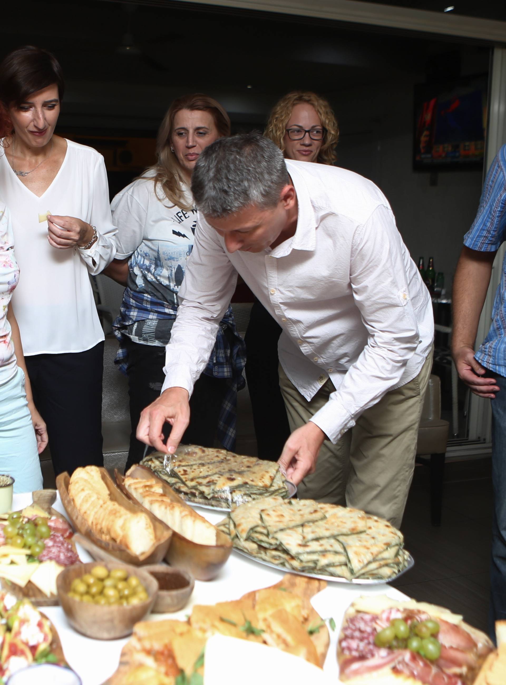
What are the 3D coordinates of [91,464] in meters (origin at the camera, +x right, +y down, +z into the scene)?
(-0.47, 0.36, 2.00)

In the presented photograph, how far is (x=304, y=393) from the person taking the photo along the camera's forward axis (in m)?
2.04

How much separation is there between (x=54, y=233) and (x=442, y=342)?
307 cm

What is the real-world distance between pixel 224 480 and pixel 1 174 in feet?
3.97

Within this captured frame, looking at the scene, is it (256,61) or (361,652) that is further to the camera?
(256,61)

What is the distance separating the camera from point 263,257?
1.65 m

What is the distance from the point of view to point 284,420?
274 cm

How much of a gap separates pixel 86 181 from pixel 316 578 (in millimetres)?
1514

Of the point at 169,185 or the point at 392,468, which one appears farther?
the point at 169,185

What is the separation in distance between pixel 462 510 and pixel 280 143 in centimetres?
209

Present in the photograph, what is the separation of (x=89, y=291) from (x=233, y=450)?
1036 millimetres

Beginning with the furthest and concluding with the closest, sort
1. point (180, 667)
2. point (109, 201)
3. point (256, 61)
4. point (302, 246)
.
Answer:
point (256, 61)
point (109, 201)
point (302, 246)
point (180, 667)

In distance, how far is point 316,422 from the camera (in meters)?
1.53

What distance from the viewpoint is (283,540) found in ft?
3.71

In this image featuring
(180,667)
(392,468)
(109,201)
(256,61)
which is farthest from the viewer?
(256,61)

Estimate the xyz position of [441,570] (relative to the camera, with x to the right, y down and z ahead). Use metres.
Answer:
(0.78, 0.94, 2.85)

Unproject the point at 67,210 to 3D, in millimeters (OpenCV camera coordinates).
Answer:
(-568, -406, 2111)

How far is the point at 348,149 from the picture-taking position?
495cm

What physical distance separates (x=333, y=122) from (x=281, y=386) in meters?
1.07

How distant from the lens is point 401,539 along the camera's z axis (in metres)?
1.17

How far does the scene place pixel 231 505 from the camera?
1.32 meters

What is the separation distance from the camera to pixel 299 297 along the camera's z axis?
1702mm
